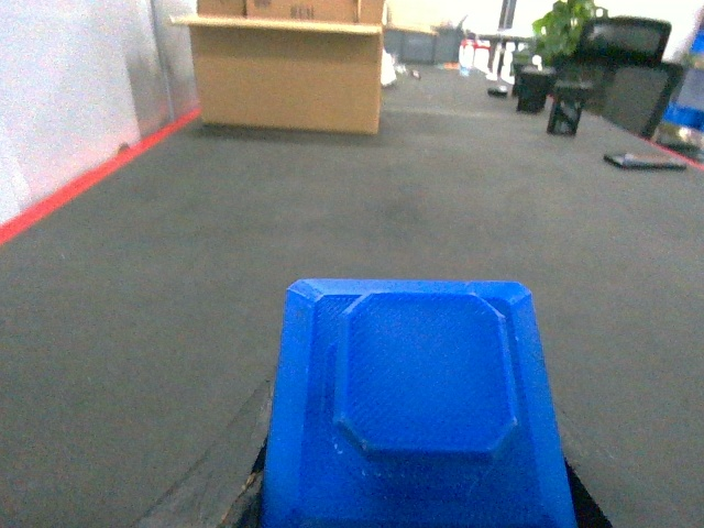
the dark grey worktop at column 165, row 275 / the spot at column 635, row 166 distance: 102.7 centimetres
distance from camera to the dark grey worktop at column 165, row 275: 52.8 centimetres
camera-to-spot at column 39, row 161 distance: 71.5 centimetres
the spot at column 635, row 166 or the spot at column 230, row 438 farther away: The spot at column 635, row 166
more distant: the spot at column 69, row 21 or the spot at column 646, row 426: The spot at column 69, row 21
